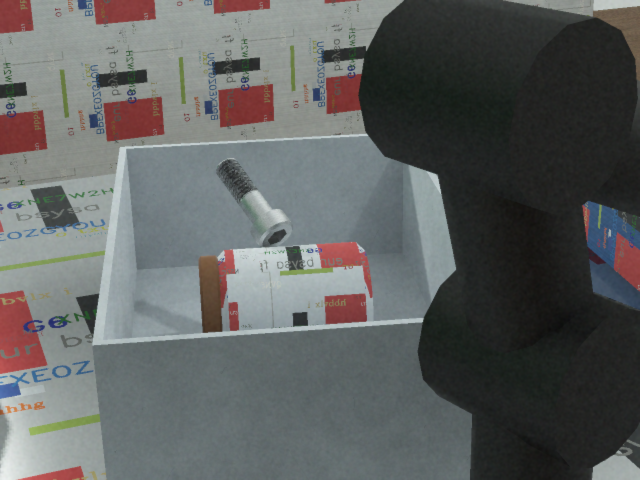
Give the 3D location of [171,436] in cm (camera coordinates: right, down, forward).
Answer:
(-9.1, 12.0, 70.8)

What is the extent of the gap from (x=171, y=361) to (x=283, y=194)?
1.275 ft

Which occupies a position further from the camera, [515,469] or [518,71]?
[515,469]

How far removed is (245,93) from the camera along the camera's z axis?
1.558m

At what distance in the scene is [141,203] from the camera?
3.424 ft

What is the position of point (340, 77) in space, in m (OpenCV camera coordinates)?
(0.028, -0.224, 1.599)

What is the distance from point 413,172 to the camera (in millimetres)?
1011

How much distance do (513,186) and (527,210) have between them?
3.8 centimetres

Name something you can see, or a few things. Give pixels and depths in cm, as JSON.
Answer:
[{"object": "jar", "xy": [285, 287], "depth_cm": 85.4}]

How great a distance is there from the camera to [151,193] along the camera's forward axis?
3.416 ft

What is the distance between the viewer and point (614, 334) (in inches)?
20.39

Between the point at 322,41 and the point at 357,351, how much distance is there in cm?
93.3

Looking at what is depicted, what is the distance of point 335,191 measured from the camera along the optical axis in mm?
1061

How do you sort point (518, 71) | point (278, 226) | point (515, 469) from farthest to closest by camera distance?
point (278, 226) → point (515, 469) → point (518, 71)

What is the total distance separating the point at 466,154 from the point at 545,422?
0.134m

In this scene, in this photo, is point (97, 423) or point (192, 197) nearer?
point (97, 423)

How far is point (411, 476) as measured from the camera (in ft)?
2.427

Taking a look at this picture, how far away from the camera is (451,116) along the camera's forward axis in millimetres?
453
